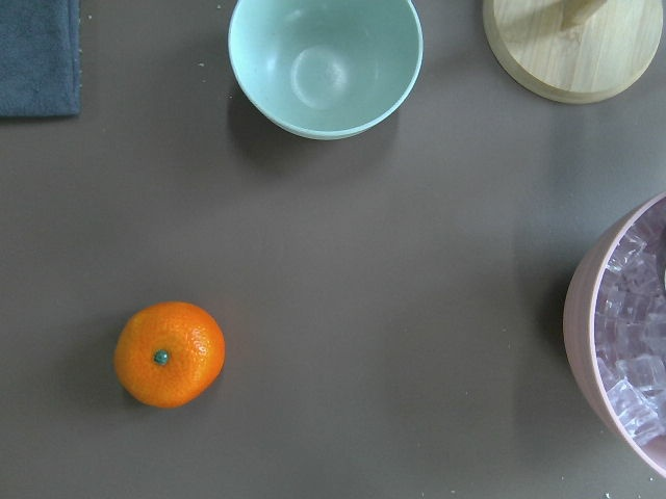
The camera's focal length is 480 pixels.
### distance from camera to the pink ice bowl at (624,333) in inches? Answer in JSON.
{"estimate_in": 13.3}

### Camera distance of point (511,415) in inches? Answer in JSON.
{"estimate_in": 14.6}

### How much is the distance from point (369,62) to point (404,351) in inches? Answer in JSON.
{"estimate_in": 9.0}

### Would you say point (545,342) sits under 7 inches away from the camera? Answer in JSON.
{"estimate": false}

### Work out how far point (419,245) is from the camera's viewpoint. Answer in inches. Answer in JSON.
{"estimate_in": 15.0}

